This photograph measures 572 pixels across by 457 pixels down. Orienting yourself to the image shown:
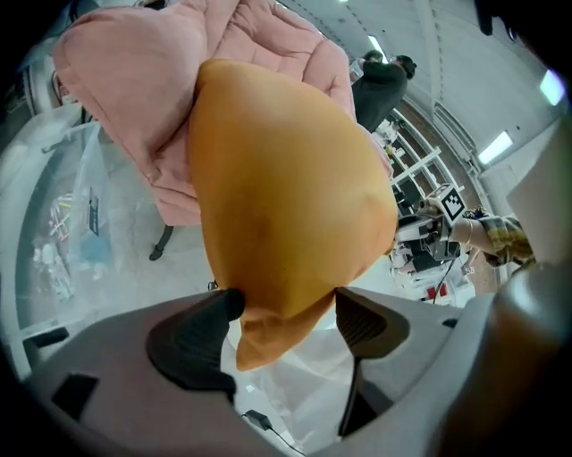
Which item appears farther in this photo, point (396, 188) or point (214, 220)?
point (396, 188)

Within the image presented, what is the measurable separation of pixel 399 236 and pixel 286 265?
0.904 feet

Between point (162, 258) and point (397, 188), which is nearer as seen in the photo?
point (162, 258)

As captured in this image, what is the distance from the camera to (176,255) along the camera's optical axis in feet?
1.451

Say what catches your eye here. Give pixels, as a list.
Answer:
- cushion [286,196]

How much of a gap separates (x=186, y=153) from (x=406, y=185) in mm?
4208

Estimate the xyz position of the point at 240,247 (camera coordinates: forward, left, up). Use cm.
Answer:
(10.2, 3.4, -1.7)

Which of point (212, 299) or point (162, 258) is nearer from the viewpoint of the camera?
point (212, 299)

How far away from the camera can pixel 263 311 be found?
0.276 feet

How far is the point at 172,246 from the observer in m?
0.445

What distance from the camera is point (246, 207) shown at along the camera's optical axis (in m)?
0.102

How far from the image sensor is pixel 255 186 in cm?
9.0

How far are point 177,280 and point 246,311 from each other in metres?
0.519

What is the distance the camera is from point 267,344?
0.093 meters

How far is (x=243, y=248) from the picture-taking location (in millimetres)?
102

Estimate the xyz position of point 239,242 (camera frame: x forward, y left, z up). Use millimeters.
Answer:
(103, 35, -12)

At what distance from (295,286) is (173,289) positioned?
21.98 inches

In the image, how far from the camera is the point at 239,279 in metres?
0.092
